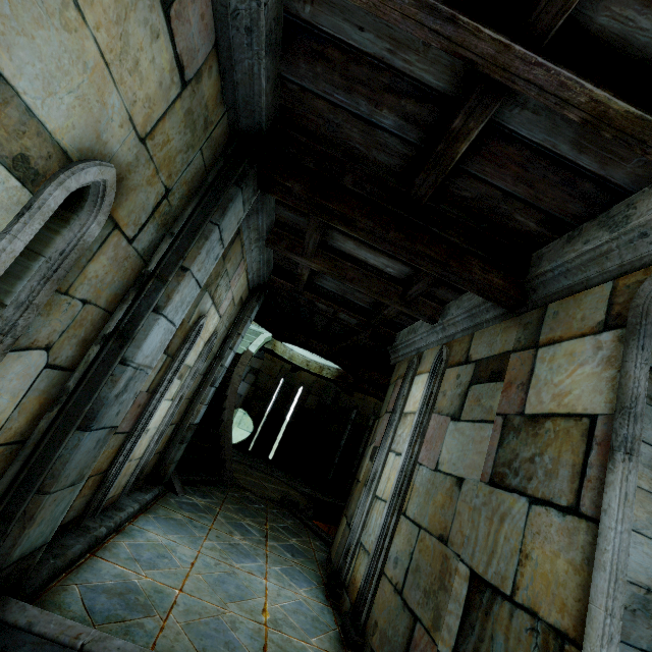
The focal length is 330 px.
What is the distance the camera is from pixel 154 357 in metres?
2.79

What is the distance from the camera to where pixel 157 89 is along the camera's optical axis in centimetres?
175

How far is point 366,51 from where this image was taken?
7.52 ft

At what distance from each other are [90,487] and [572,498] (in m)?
4.10

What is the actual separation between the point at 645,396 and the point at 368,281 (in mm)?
3438

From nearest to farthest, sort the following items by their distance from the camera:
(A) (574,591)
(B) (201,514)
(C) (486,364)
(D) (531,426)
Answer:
1. (A) (574,591)
2. (D) (531,426)
3. (C) (486,364)
4. (B) (201,514)

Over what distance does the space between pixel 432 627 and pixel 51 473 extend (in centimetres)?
312

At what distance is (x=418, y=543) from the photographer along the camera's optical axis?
333cm

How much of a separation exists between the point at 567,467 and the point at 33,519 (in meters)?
3.51

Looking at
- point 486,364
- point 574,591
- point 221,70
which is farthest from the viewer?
point 486,364

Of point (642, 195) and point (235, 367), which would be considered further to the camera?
point (235, 367)

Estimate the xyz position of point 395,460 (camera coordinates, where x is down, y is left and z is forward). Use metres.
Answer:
(1.93, -1.00, 4.65)

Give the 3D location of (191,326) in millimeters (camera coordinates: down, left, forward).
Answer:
(6, 1636, 3951)

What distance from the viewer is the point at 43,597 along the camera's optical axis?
2.50m

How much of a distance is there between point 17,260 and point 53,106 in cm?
72

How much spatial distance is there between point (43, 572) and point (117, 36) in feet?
11.8

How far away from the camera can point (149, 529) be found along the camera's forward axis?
4184 millimetres

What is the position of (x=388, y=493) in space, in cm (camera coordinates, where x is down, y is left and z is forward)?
(227, -85, 442)

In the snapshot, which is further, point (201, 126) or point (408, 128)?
point (408, 128)

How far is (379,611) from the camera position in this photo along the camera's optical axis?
343 centimetres

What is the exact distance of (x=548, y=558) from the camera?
2.02 metres

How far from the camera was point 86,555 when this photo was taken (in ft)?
10.4

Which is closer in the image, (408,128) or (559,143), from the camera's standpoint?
(559,143)
